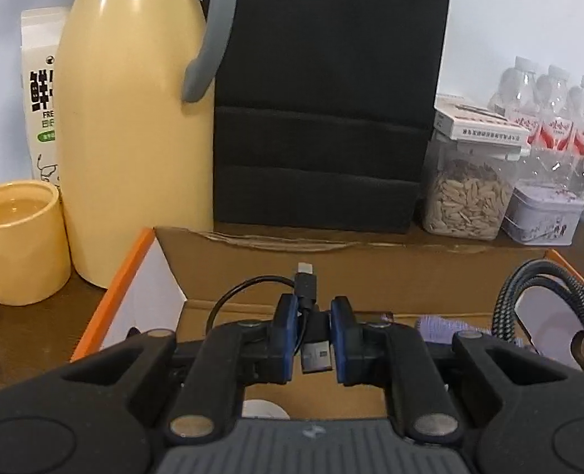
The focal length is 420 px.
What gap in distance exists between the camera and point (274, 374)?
3.80 inches

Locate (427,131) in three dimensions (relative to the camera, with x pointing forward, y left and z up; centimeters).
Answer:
(41.5, -14.3, 11.1)

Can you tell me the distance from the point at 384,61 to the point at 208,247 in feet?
0.839

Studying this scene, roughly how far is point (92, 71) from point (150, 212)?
115 mm

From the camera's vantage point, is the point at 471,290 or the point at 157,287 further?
the point at 471,290

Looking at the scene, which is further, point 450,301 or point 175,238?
point 450,301

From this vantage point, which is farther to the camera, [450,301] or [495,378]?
[450,301]

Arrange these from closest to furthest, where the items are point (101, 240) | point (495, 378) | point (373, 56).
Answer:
point (495, 378) < point (101, 240) < point (373, 56)

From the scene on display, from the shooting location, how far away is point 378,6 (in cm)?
36.0

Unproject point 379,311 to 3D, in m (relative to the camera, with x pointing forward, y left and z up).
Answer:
(0.331, -0.071, -0.062)

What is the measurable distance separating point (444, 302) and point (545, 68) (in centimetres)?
41.4

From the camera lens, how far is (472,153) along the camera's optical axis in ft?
1.335

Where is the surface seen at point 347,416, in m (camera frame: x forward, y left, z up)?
(0.245, -0.033, -0.115)

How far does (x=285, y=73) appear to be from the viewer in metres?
0.400

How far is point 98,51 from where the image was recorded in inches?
9.68

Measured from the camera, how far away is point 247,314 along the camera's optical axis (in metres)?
0.320

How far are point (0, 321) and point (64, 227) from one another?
103 millimetres

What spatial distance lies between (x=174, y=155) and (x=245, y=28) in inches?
6.84

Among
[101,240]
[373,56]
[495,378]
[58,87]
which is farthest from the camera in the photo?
[373,56]

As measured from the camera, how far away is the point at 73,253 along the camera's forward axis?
331mm

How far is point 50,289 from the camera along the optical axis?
30.9 cm

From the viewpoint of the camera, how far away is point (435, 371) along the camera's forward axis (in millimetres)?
79

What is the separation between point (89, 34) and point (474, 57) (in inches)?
18.59
